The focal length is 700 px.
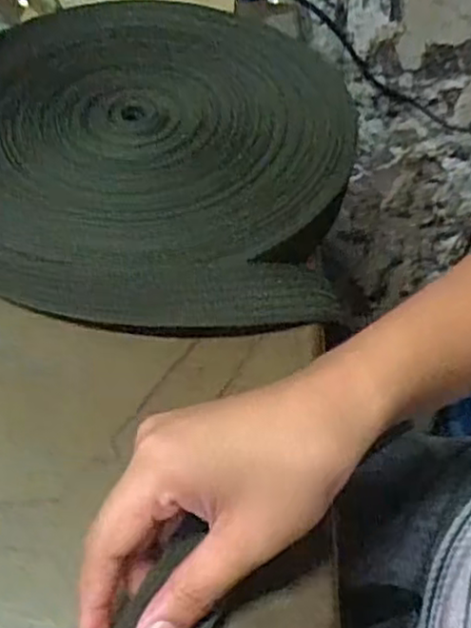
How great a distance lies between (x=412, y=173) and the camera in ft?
2.196

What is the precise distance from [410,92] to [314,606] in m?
0.459

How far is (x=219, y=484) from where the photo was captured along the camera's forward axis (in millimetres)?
241

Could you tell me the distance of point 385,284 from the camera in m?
0.802

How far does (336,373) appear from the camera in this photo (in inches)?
10.52

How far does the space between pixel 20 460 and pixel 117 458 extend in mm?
43

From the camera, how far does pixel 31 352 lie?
353mm

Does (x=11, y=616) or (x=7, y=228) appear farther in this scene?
(x=7, y=228)

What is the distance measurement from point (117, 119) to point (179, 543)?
260 mm

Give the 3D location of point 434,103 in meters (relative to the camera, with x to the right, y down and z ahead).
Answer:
(0.169, -0.178, 0.611)

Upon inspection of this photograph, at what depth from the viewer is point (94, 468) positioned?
31.5 centimetres

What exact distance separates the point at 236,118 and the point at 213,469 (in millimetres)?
248

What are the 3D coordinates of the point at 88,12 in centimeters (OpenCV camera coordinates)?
(-10.2, -20.6, 49.3)

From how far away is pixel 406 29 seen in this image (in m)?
0.558

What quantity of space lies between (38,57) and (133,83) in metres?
0.066

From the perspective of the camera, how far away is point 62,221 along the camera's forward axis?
0.363 m

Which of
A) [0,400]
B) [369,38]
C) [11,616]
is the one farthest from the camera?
[369,38]

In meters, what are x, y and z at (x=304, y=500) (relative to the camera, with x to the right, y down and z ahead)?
(0.024, 0.066, 0.247)

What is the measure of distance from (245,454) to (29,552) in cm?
11.3

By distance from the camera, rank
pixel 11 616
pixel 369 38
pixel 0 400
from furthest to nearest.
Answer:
pixel 369 38, pixel 0 400, pixel 11 616

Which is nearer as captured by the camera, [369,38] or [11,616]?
[11,616]

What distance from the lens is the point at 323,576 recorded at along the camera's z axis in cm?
28.4
